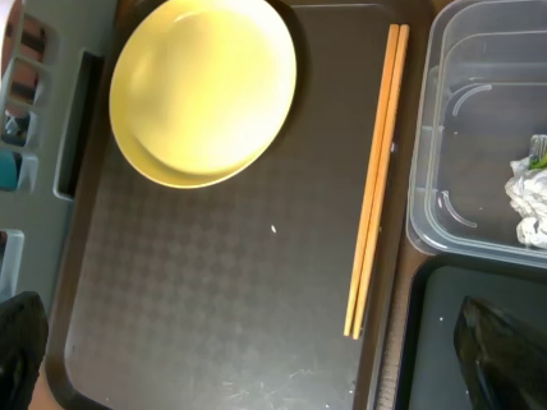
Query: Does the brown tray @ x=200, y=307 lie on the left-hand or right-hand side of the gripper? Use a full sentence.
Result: Aligning the TCP with the brown tray @ x=200, y=307 requires a shift to the left.
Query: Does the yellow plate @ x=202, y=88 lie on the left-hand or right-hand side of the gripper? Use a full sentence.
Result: Aligning the TCP with the yellow plate @ x=202, y=88 requires a shift to the left.
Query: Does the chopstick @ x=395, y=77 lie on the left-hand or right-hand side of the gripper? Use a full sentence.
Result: Aligning the TCP with the chopstick @ x=395, y=77 requires a shift to the right.
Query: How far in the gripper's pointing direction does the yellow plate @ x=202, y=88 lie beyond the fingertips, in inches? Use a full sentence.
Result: Projected onto the approach axis, the distance from the fingertips to the yellow plate @ x=202, y=88 comes to 12.2 inches.
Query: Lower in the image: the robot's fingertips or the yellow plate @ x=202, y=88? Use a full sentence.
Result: The robot's fingertips are lower in the image.
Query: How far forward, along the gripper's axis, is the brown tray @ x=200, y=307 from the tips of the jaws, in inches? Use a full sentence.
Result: Counting only the direction the gripper points, the brown tray @ x=200, y=307 is ahead of the jaw tips by 7.9 inches.
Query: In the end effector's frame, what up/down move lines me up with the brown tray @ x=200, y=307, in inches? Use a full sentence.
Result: The TCP, moving up or down in the gripper frame to center on the brown tray @ x=200, y=307, needs to go 6.8 inches down.
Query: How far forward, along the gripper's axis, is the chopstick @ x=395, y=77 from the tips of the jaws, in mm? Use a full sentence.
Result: Along where the gripper points, the separation between its tips and the chopstick @ x=395, y=77 is 247 millimetres.
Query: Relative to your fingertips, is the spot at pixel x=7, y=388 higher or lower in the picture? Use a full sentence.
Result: In the picture, the spot at pixel x=7, y=388 appears lower than the fingertips.
